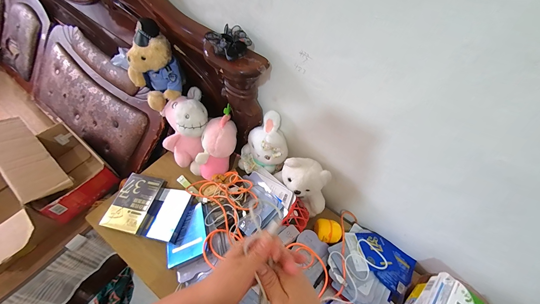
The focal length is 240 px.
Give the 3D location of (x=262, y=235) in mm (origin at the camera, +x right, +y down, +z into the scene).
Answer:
(-9, 109, 319)

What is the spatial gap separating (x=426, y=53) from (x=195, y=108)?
1.865 feet

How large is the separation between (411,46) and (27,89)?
150.2 cm

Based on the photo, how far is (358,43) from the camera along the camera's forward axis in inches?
16.91

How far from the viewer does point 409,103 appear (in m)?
0.432

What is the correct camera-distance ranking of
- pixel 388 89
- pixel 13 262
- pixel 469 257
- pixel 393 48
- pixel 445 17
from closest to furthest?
pixel 445 17, pixel 393 48, pixel 388 89, pixel 469 257, pixel 13 262

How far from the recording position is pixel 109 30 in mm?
1132

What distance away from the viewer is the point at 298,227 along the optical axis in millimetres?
686

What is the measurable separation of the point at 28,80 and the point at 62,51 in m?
0.302

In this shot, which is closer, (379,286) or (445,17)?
(445,17)

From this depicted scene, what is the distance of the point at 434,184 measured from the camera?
0.539 m

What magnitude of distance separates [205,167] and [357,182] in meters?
0.458

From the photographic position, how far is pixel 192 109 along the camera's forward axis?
27.81 inches

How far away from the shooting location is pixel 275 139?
66.2 cm

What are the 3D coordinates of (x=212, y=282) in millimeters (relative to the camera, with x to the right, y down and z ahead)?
(-70, 158, 295)

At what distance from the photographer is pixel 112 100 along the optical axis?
0.875 m

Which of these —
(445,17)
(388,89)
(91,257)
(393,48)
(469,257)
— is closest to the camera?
(445,17)

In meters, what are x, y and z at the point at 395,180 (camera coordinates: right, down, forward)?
(0.310, 0.071, 0.604)

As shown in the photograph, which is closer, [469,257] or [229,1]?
[229,1]

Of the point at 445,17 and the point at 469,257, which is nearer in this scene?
the point at 445,17

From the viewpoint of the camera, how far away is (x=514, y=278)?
577 millimetres

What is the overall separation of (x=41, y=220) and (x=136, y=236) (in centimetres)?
34.2

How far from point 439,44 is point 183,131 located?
0.637m
